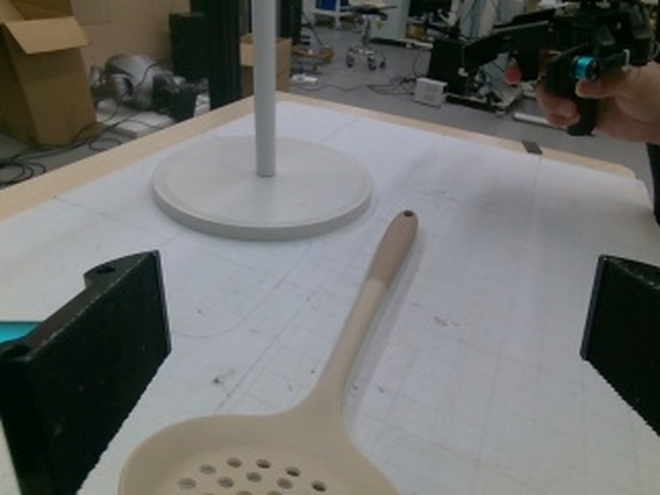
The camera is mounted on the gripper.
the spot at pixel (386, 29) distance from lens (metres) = 4.113
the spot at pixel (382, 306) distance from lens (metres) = 0.305
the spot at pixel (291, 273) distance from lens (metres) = 0.328
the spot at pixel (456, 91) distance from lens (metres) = 3.119
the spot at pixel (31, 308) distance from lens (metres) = 0.275
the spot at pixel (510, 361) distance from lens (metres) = 0.271
